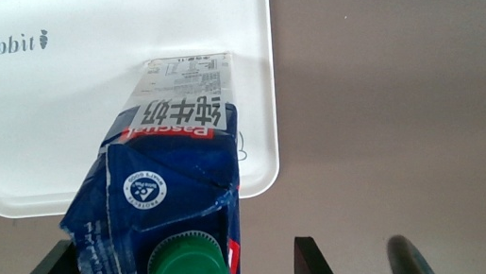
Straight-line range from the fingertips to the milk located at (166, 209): 30mm.
